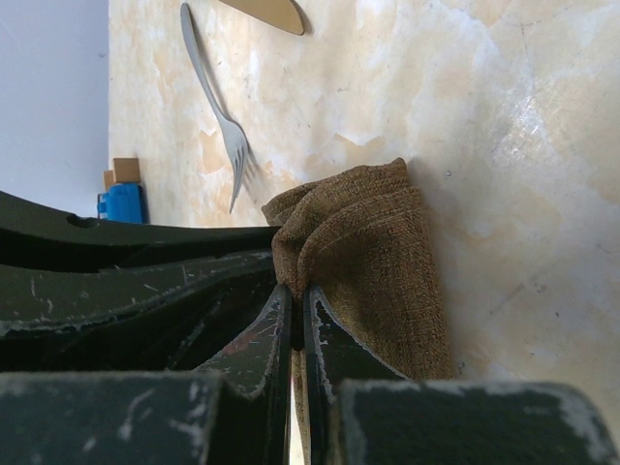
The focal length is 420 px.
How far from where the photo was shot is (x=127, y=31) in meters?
0.424

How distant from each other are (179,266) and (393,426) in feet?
0.378

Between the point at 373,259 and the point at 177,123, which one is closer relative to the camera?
the point at 373,259

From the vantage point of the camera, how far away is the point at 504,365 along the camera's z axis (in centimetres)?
12.1

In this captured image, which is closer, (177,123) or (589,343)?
(589,343)

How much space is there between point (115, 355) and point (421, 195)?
107 millimetres

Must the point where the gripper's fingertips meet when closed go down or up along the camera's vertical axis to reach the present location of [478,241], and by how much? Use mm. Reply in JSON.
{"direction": "up", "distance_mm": 19}

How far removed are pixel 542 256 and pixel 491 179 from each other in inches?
0.99

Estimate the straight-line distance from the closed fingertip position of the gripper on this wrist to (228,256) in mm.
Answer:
30

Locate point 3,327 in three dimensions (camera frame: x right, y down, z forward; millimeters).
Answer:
(-65, 20, 88)

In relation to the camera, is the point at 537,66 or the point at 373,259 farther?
the point at 373,259

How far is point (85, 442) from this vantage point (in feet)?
0.099

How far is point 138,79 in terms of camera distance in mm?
412

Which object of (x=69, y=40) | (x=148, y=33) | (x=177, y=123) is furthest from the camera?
(x=69, y=40)

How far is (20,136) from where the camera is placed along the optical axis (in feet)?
1.804

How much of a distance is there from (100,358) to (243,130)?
0.156 m

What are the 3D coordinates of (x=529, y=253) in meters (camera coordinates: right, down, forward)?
(0.059, 0.006, 0.112)

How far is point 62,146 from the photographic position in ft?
1.914

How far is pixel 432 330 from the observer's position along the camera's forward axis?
5.20 inches

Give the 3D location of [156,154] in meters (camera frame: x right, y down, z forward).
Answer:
(-0.141, -0.072, 0.387)

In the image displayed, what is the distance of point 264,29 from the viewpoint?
8.27 inches

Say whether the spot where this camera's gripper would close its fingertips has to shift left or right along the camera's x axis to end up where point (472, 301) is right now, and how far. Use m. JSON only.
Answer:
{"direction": "right", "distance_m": 0.053}

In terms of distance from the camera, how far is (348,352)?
8.7 centimetres

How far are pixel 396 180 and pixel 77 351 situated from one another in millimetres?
106

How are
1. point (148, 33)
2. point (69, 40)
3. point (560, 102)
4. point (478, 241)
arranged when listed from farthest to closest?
point (69, 40), point (148, 33), point (478, 241), point (560, 102)

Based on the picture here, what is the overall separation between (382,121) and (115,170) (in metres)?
0.358

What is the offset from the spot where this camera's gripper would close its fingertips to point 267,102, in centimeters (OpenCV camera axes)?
(-1.8, -8.8, 6.5)
